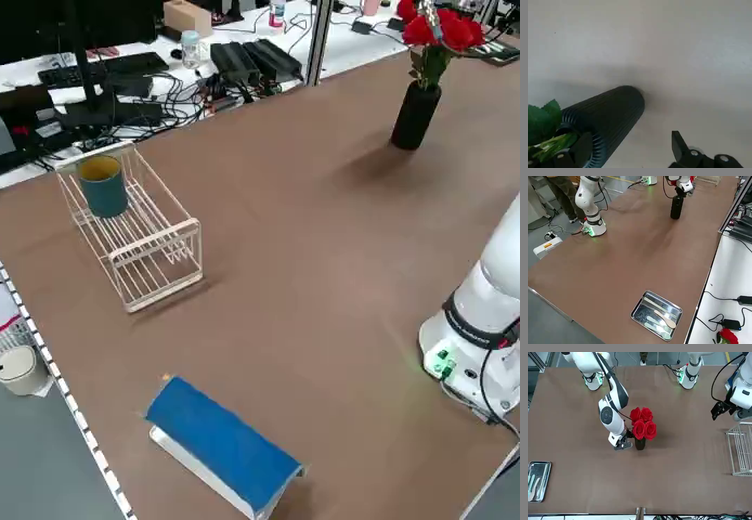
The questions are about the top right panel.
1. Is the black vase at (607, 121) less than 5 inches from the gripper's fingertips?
yep
